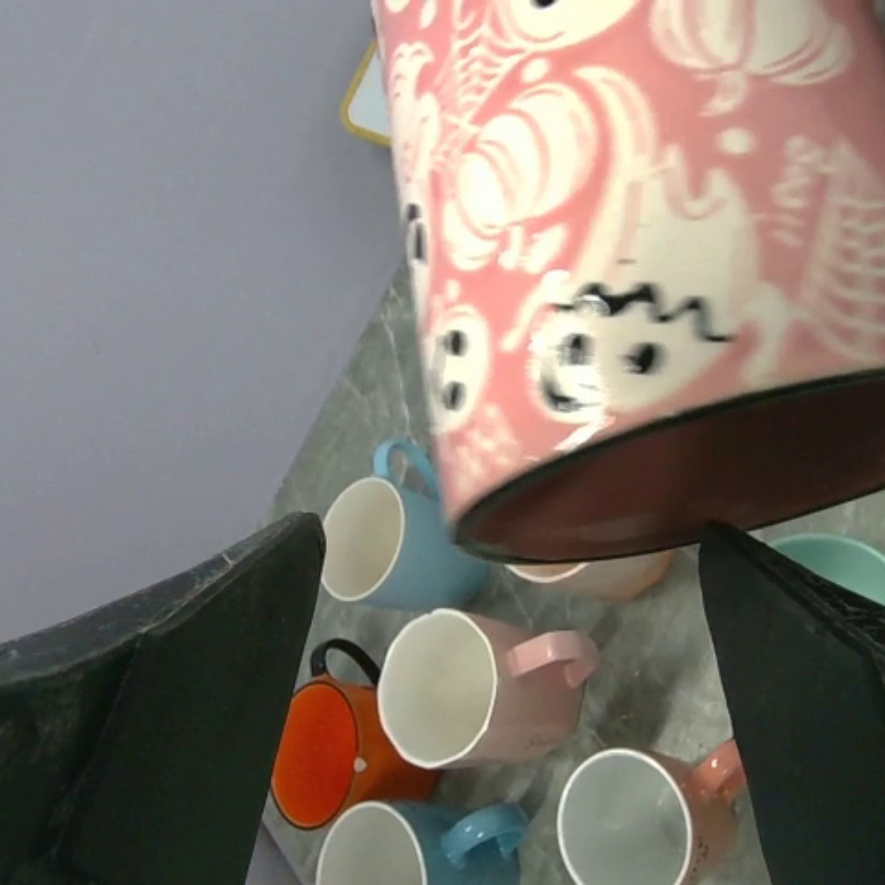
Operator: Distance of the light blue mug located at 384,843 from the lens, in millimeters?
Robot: 430 millimeters
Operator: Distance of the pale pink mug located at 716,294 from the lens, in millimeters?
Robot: 77 millimeters
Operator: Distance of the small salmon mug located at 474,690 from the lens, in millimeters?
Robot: 458 millimeters
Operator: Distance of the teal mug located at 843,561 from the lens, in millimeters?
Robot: 353 millimeters
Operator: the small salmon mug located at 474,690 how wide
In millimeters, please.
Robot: 75 millimeters
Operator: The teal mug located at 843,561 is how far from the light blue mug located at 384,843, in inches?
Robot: 12.2 inches
